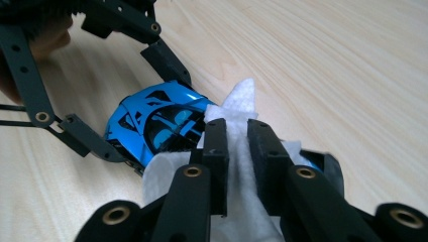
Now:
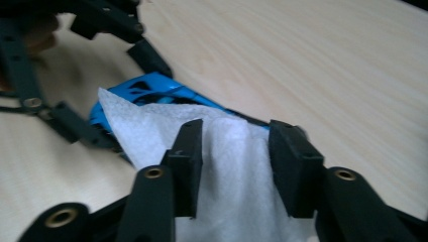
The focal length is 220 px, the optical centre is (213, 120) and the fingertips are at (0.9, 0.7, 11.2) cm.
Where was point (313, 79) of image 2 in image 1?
[346, 86]
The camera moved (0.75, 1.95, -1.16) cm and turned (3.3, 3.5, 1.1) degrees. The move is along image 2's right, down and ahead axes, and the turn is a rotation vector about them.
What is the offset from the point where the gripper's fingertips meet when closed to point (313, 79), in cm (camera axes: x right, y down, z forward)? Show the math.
Match in image 1: (346, 86)
Lens distortion: small
Without the rotation = (346, 86) rotated by (-3.3, -3.5, -1.1) degrees = (327, 97)
Disparity in y = 97 − 79 = 18 px
Pixels from centre = 97 − 120 = -23 px
Depth = (focal length × move down − pixels from centre × move ahead) ÷ disparity = (220 × 1.95 − (-23) × (-1.16)) ÷ 18 = (429 − 26.68) ÷ 18 = 402.32 ÷ 18 = 22.4 cm
Right of the camera ≈ 10.2 cm
Down from the camera ≈ -4.3 cm
From the fingertips = (right, down, depth) − fingertips = (10.2, -4.3, 22.4) − (0.9, 0.7, 11.2) = (9.3, -5.0, 11.2) cm
If I closed now, would that point be between the fingertips? no
